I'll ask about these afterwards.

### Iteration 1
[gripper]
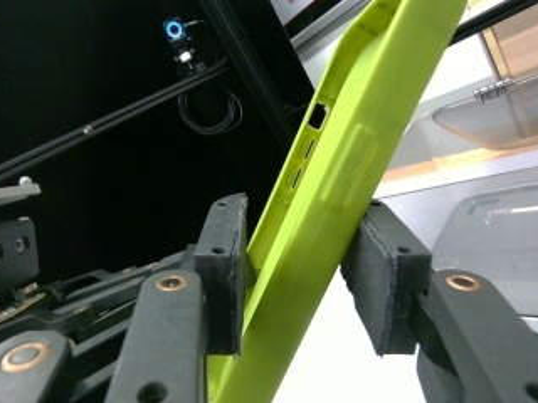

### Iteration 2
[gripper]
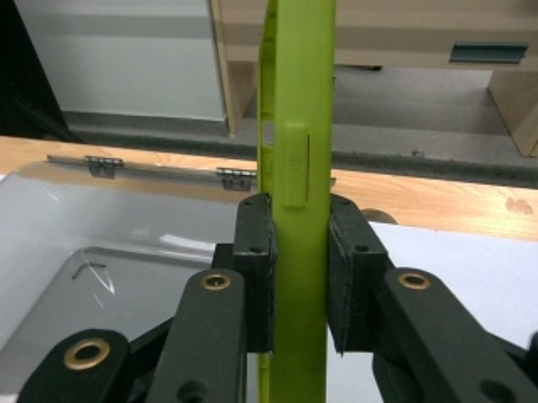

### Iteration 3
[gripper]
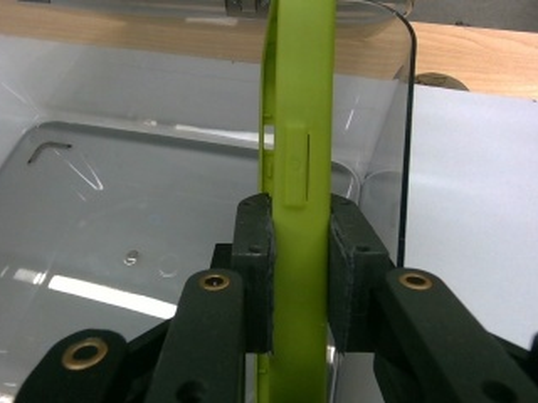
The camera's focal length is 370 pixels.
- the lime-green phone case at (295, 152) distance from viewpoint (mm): 73
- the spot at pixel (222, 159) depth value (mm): 224
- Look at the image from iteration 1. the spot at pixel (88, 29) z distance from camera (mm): 1224
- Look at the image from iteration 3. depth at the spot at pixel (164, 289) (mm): 185
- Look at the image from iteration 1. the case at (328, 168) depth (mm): 103
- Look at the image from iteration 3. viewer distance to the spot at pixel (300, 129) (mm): 73
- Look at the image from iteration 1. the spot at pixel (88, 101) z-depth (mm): 1212
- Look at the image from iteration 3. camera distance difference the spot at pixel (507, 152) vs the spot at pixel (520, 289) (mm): 39
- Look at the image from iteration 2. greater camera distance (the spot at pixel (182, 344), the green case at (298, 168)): green case at (298, 168)
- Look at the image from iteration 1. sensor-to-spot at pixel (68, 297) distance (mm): 172
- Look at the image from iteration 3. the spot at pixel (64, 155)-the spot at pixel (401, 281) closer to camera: spot at pixel (401, 281)
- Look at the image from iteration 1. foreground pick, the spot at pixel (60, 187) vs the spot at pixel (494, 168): spot at pixel (494, 168)
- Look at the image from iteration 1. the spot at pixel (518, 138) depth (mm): 322
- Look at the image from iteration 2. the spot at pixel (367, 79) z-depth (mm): 1893
